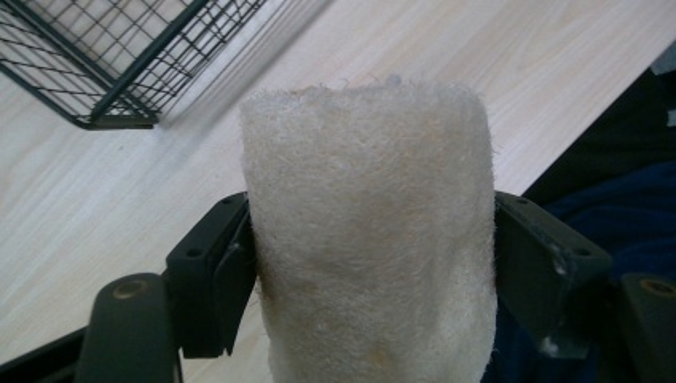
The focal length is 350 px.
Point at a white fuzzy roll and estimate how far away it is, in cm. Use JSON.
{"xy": [369, 171], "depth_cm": 6.6}
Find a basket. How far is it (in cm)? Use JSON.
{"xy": [104, 56], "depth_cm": 18.6}
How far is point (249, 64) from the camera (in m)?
0.200
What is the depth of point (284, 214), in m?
0.072
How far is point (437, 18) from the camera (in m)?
0.215
